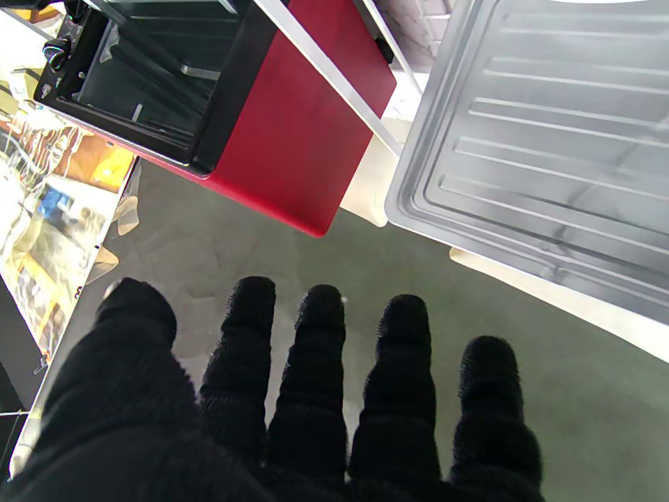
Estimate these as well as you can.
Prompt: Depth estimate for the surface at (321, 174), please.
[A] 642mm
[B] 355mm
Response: [B] 355mm

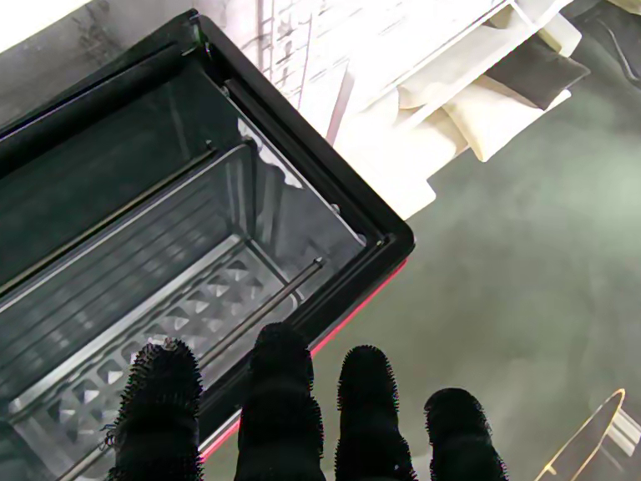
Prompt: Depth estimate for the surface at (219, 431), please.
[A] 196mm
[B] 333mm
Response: [A] 196mm

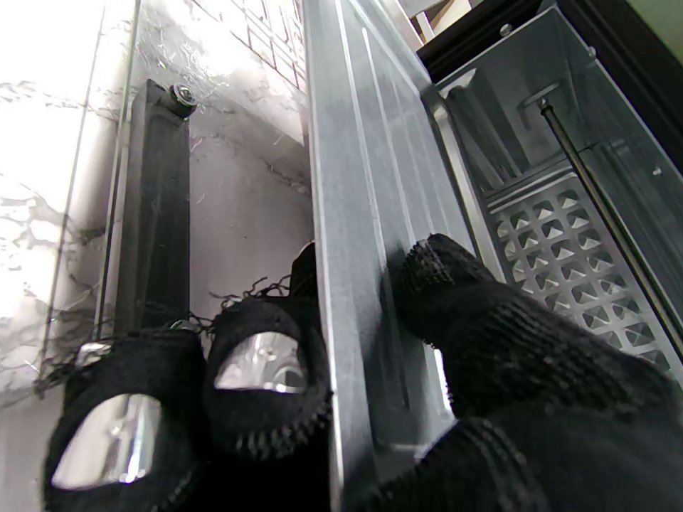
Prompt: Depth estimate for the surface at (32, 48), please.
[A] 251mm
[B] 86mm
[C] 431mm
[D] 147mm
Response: [D] 147mm

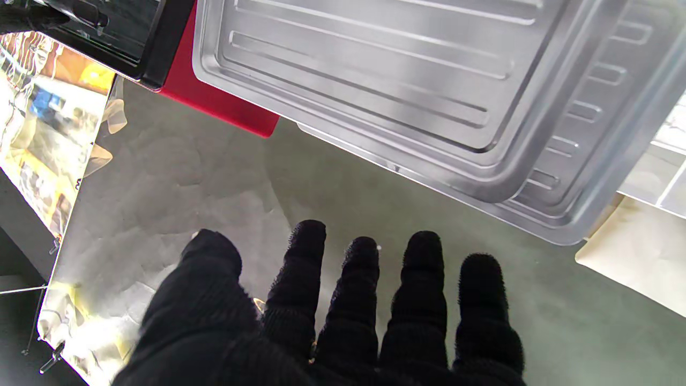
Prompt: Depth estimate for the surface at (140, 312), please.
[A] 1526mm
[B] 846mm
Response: [B] 846mm

